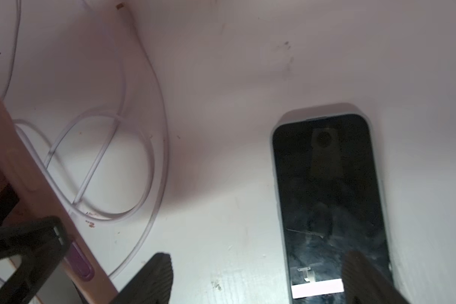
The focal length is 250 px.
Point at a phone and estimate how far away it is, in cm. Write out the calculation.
Pixel: (329, 194)
Edge pixels: (282, 236), (384, 224)
Size in the image = √((384 − 282)² + (236 − 224)²) = 103 px
Actual size ≈ 7.1 cm
Depth = focal length × actual size ÷ size in the image = 250 × 7.1 ÷ 103 = 17.2 cm
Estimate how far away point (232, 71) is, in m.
0.217
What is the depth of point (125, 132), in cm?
24.1
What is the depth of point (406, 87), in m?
0.182
